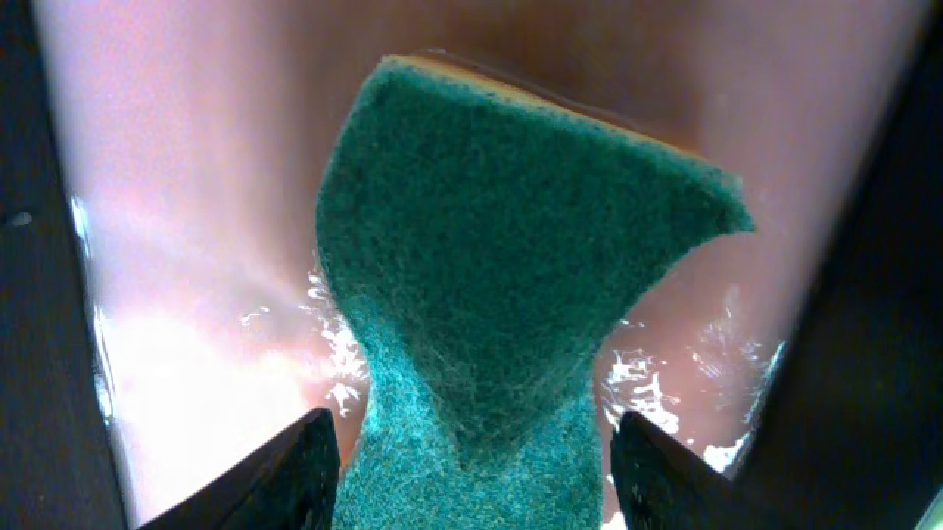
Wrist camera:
> Hey, is the dark green scouring sponge within 11 cm of your fingertips right now? Return a boolean.
True
